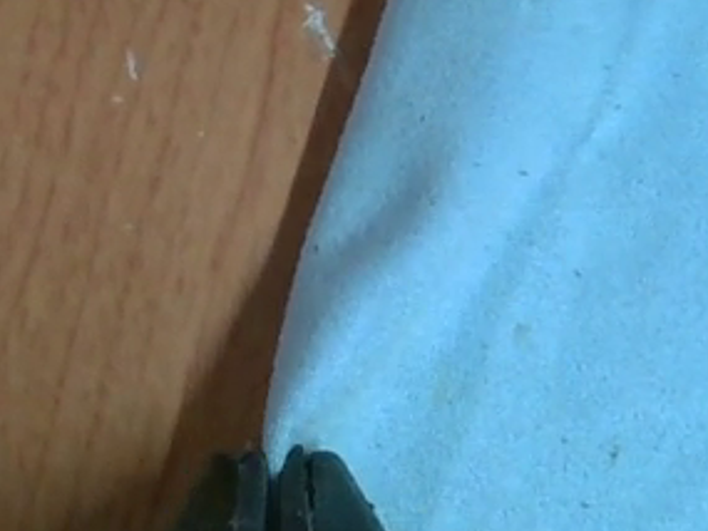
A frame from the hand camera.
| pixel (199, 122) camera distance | 10.3 cm |
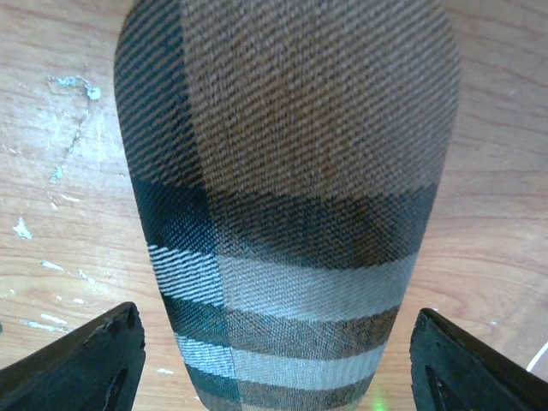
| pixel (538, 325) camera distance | 14.5 cm |
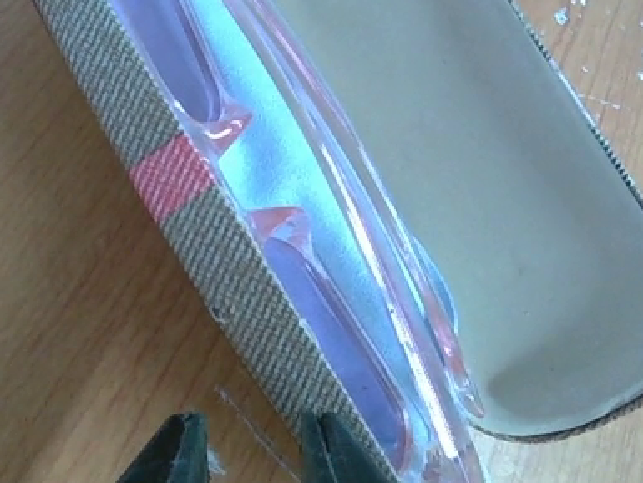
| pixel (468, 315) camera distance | 15.3 cm |
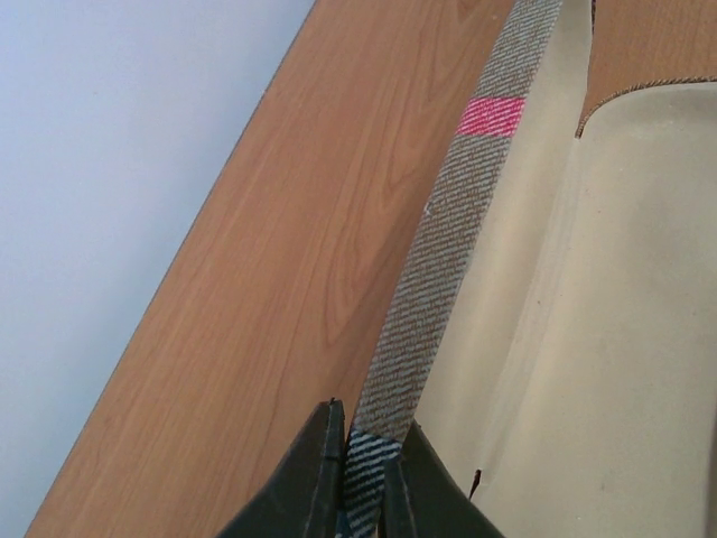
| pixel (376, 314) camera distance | 23.2 cm |
